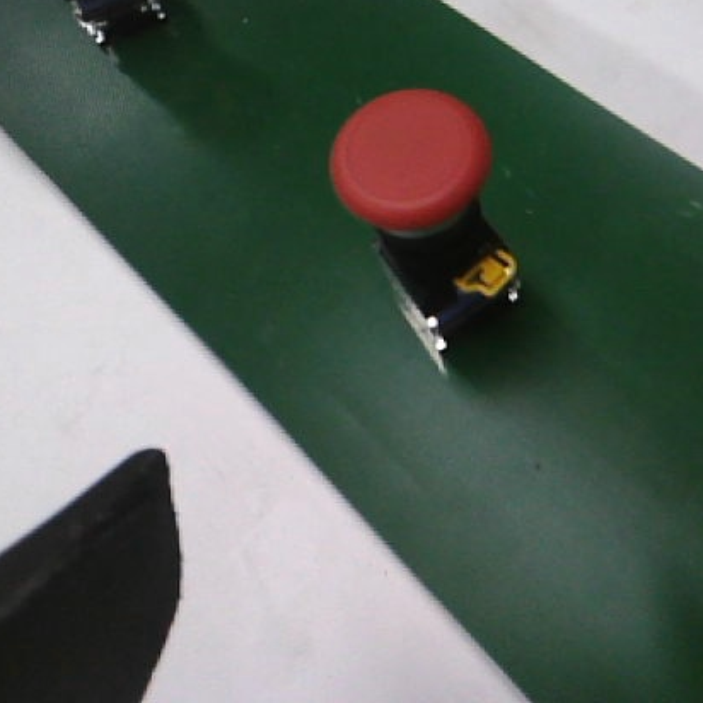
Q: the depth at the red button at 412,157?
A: Looks like 0.19 metres.
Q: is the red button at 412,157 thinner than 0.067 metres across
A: Yes
